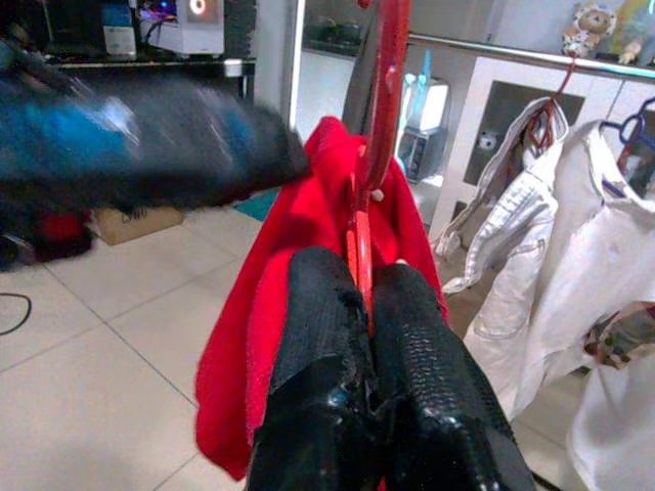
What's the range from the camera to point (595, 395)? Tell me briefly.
In this image, the depth of point (595, 395) is roughly 72.8 centimetres.
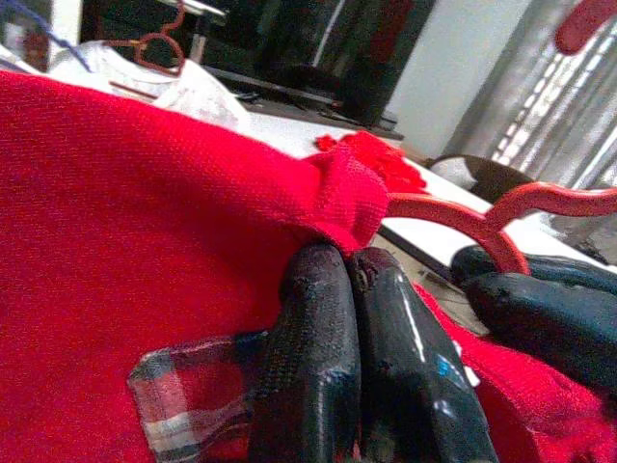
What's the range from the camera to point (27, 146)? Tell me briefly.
In this image, the depth of point (27, 146) is roughly 7.7 centimetres.
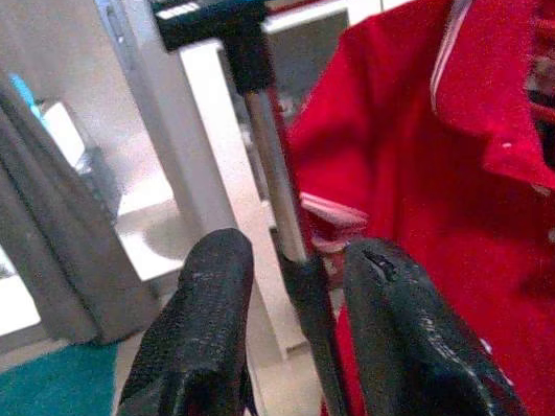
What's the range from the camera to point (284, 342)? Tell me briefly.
In this image, the depth of point (284, 342) is roughly 110.8 centimetres.
